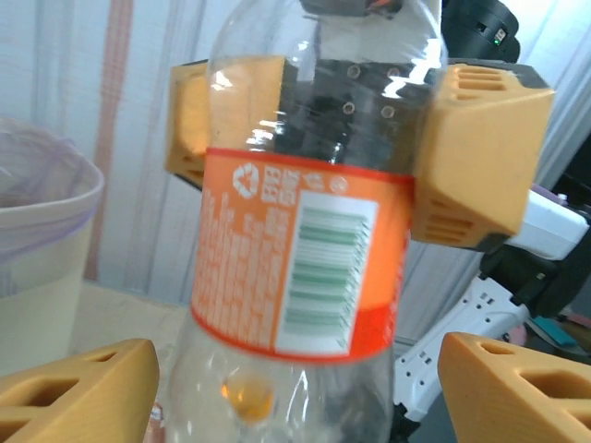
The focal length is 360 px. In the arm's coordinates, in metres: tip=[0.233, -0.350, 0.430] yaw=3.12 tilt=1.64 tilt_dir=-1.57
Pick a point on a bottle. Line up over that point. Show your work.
Bottle: at (323, 87)
Spot straight below the gripper: (294, 350)
Error right in the image ≈ -0.014 m, after correcting for the viewing angle (in raw pixels, the point is right of the landing spot)
Error up in the image ≈ -0.003 m
Image right, in the arm's axes = (cos(yaw), sin(yaw)) = (cos(3.12), sin(3.12)) = (-1.000, 0.022)
Image up, in the arm's axes = (-sin(yaw), cos(yaw)) = (-0.022, -1.000)
Move = error right × image right + error up × image up = -0.014 × (-1.000, 0.022) + (-0.003) × (-0.022, -1.000) = (0.014, 0.003) m
Target = tip + move = (0.233, -0.350) + (0.014, 0.003) = (0.247, -0.347) m
Length of the move = √(0.014² + 0.003²) = 0.014 m
Lined up to begin with (within 0.02 m)? 0.014 < 0.02, so yes
